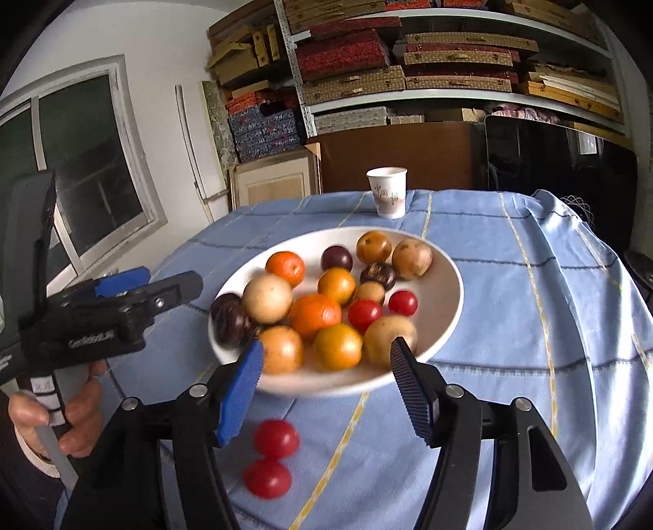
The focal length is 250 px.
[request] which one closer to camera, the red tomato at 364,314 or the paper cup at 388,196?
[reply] The red tomato
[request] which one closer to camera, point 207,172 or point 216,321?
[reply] Point 216,321
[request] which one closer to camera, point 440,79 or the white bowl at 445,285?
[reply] The white bowl at 445,285
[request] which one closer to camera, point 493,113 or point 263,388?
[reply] Point 263,388
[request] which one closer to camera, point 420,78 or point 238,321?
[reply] Point 238,321
